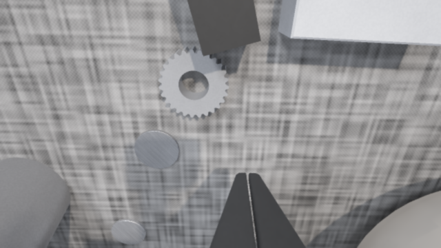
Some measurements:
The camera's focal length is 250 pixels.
viewer distance to the spot at pixel 95,201 - 6.4 inches
the box located at 363,21 camera depth - 3.6 inches
deeper of the coin located at 156,149 and the gear located at 188,97 - The coin
depth of the spot at pixel 376,3 - 3.5 inches
the coin located at 156,149 to the gear located at 188,97 straight line - 1.6 inches
the spot at pixel 162,122/the spot at pixel 317,36 farther from lens - The spot at pixel 162,122
